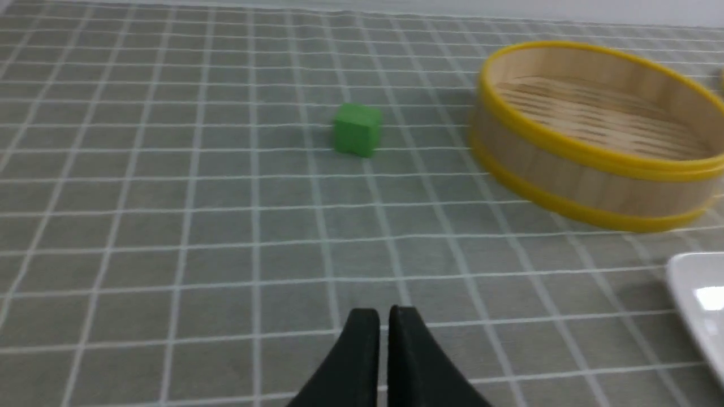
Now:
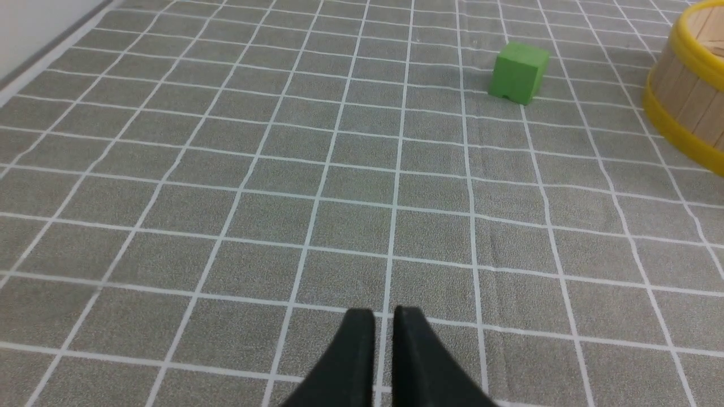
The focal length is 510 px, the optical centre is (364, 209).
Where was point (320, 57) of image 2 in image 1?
[164, 130]
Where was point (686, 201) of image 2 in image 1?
[513, 233]
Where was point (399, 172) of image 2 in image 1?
[257, 245]
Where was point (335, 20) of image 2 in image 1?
[174, 86]
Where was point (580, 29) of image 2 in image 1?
[410, 73]
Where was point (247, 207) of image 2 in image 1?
[98, 315]
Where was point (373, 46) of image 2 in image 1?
[216, 112]
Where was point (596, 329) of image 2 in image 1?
hidden
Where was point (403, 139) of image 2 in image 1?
[257, 209]
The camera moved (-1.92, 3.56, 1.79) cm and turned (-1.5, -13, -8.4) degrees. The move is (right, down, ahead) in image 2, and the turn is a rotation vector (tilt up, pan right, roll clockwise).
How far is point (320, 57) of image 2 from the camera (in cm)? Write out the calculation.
Match in image 1: (164, 130)
Lens distortion: small
Corrected for the turn = (164, 130) rotated by (1.5, 13, 8.4) degrees = (301, 102)
Parallax in y = 102 - 57 = 45 px
Pixels from centre = 102 - 209 = -107 px
Depth = (focal length · move down - pixels from centre · move ahead) / parallax = (510 · 3.56 - (-107) · 1.79) / 45 = (1815.6 - (-191.53)) / 45 = 2007.13 / 45 = 44.6 cm
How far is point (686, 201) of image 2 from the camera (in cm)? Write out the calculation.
Match in image 1: (513, 233)
Lens distortion: small
Corrected for the turn = (513, 233) rotated by (1.5, 13, 8.4) degrees = (644, 254)
Parallax in y = 254 - 201 = 53 px
Pixels from centre = 254 - 209 = 45 px
Depth = (focal length · move down - pixels from centre · move ahead) / parallax = (510 · 3.56 - 45 · 1.79) / 53 = (1815.6 - 80.55) / 53 = 1735.05 / 53 = 32.7 cm
